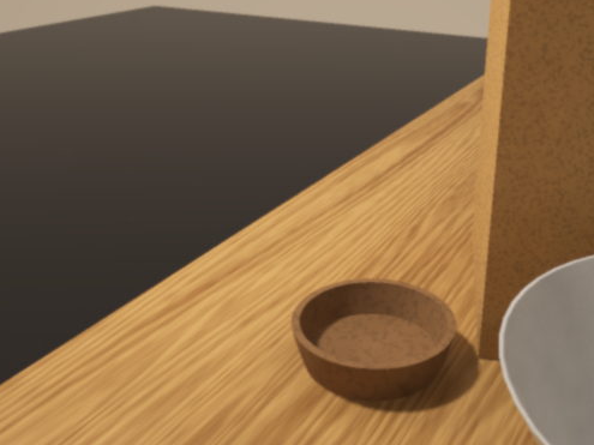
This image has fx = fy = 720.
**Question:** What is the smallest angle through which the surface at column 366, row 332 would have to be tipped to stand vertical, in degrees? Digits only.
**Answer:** 90

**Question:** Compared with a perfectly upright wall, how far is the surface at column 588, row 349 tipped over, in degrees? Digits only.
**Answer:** 29

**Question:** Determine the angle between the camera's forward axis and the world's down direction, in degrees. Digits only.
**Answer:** 65

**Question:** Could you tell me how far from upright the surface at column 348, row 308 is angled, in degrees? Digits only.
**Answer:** 17

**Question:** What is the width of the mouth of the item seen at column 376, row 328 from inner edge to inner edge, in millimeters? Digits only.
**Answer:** 55

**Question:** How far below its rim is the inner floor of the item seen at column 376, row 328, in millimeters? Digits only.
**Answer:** 13

